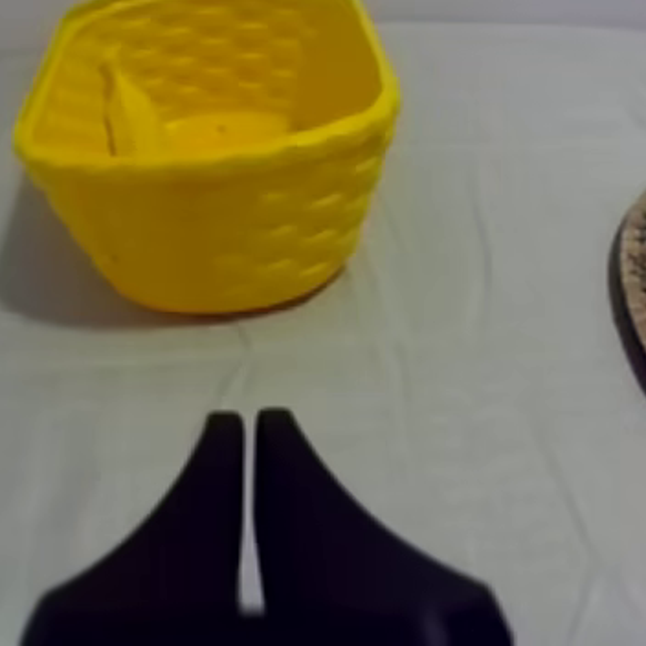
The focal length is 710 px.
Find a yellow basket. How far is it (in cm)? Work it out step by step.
Position in the image: (228, 213)
Endpoints: (13, 144), (389, 144)
Size in the image = 389 − 13 = 376 px
Physical size ≈ 18.6 cm
Depth = focal length × physical size ÷ size in the image = 710 × 18.6 ÷ 376 = 35.1 cm
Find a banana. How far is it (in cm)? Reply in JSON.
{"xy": [133, 111], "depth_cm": 49.9}
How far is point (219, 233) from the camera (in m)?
0.340
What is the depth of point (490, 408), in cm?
33.5
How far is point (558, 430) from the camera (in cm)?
32.0
